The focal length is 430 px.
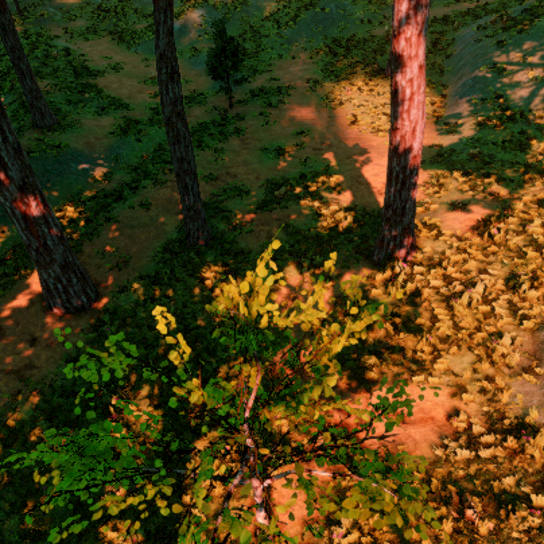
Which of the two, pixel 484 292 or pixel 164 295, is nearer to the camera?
pixel 484 292

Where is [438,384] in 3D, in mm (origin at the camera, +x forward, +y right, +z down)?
(8659, 3425, 2349)

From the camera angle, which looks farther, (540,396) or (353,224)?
(353,224)

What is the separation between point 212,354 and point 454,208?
818 cm

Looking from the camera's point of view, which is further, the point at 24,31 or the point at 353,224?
the point at 24,31

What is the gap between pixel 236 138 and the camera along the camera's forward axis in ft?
62.8

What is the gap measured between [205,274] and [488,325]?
7.34 metres

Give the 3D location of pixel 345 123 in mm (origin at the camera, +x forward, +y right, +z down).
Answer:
(19464, 3167, -6273)

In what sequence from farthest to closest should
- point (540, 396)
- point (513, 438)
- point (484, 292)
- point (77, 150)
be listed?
point (77, 150) → point (484, 292) → point (540, 396) → point (513, 438)

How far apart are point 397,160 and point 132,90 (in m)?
17.5

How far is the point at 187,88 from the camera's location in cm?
2355

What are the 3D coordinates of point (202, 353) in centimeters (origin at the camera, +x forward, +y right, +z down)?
(997, -163, 196)

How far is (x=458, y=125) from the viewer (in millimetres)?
17080

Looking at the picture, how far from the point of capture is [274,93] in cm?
2251

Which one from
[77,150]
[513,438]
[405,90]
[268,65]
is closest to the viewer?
[513,438]

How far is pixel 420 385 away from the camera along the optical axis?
28.7ft

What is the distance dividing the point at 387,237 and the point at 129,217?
852 cm

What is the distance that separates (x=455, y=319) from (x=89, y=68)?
2414cm

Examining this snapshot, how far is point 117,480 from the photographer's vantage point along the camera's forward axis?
13.3 feet

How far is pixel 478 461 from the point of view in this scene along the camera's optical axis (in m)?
7.08

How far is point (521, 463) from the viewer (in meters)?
6.92

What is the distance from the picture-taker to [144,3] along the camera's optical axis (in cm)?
3186

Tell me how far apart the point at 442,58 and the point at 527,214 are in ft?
43.9
